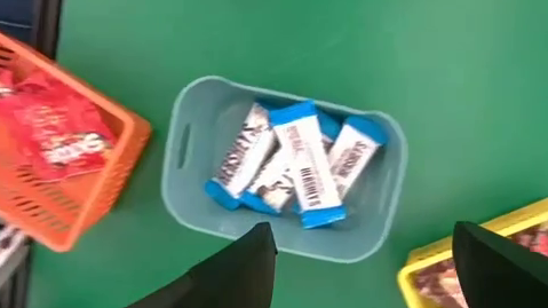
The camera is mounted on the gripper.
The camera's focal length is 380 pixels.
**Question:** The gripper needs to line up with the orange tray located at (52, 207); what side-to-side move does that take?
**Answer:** left 23 centimetres

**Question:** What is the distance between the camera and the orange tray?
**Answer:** 29 centimetres

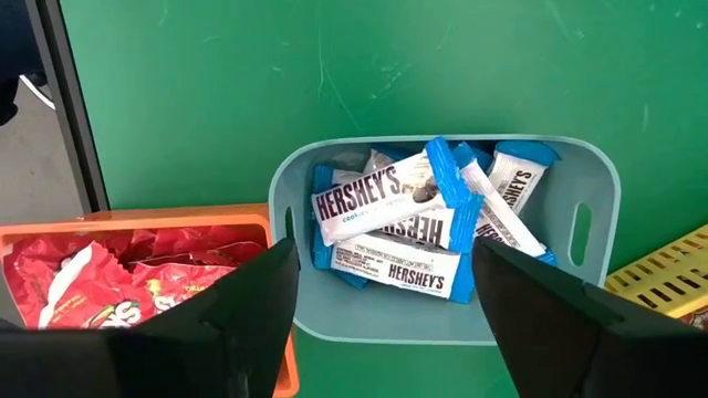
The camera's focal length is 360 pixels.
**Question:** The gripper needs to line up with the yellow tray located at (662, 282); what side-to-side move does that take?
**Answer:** right 16 centimetres

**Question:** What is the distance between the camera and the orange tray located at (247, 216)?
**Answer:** 17 centimetres

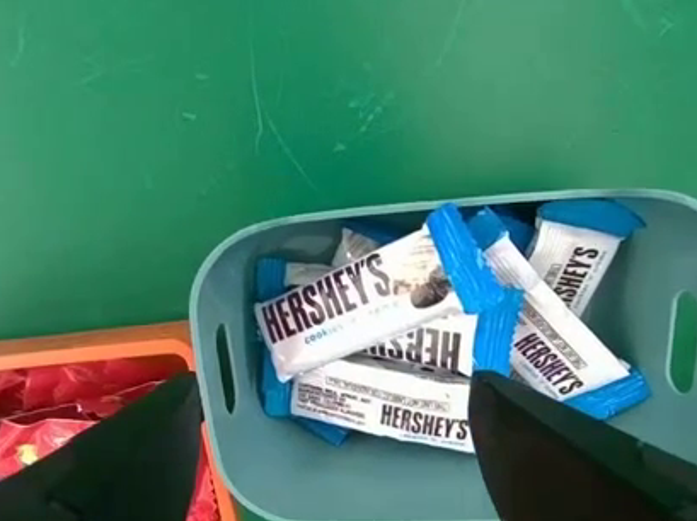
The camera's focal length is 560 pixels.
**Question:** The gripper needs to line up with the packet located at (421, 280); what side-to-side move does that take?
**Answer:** right 3 centimetres

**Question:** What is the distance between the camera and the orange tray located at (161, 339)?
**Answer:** 18 centimetres

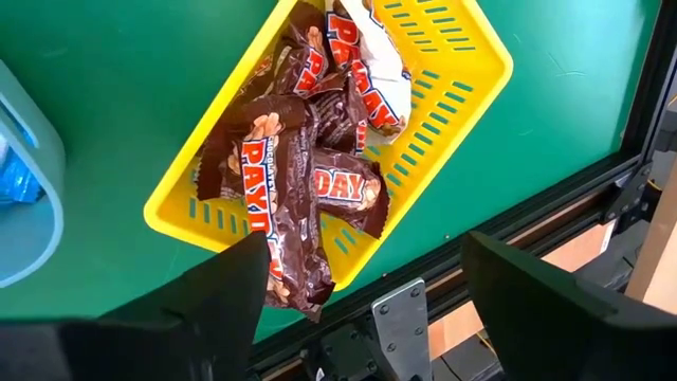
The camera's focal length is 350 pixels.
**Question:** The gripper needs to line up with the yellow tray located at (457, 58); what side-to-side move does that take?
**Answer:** right 5 centimetres

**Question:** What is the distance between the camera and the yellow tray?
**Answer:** 18 centimetres

